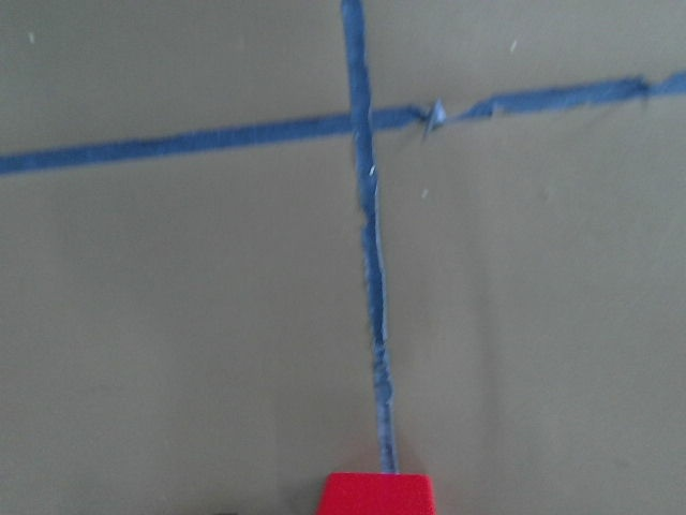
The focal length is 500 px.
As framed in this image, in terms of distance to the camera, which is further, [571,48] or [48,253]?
[48,253]

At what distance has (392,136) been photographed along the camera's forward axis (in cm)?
23.4

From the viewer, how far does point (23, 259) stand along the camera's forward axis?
0.252 m

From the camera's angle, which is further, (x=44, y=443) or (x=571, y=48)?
(x=44, y=443)

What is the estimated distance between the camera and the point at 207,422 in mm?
246

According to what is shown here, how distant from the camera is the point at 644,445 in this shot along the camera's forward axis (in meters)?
0.229

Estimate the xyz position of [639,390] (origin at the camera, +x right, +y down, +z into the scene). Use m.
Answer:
(0.136, 0.062, 0.228)

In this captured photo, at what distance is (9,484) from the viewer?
255 mm

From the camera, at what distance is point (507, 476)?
0.234 metres

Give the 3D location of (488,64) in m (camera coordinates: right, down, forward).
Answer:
(0.067, -0.088, 0.230)

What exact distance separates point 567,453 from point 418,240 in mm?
121

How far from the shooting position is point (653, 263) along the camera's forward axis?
22.6 centimetres

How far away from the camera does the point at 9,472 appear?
0.837 feet

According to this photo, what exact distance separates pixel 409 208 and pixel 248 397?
0.121m

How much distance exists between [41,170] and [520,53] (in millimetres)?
240

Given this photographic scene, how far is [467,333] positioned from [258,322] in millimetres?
100

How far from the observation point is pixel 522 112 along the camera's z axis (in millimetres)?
229

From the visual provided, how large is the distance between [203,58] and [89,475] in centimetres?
21.7

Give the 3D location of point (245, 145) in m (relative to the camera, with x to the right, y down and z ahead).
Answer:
(-0.048, -0.054, 0.241)

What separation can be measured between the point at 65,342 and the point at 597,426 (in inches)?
10.32
